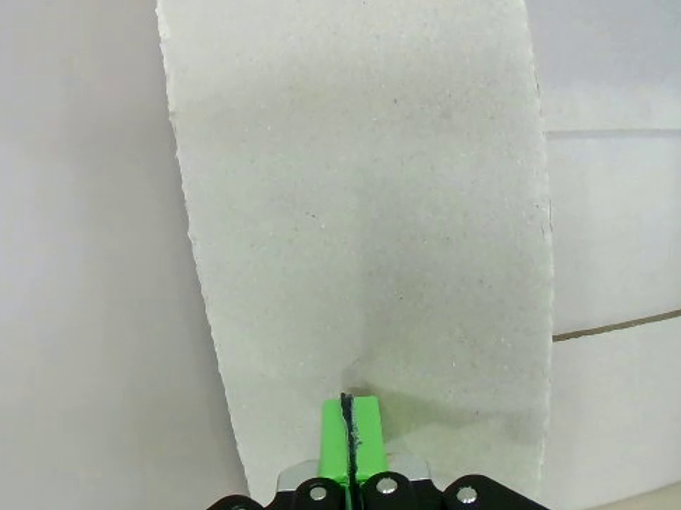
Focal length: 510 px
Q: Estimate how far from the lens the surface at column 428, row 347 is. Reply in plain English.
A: Seen from the camera, the surface at column 428, row 347 lies at a depth of 14.7 cm.
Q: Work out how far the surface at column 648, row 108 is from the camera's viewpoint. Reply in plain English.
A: The image puts the surface at column 648, row 108 at a depth of 21.1 cm.
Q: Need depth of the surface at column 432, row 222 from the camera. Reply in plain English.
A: The surface at column 432, row 222 has a depth from the camera of 13.9 cm.
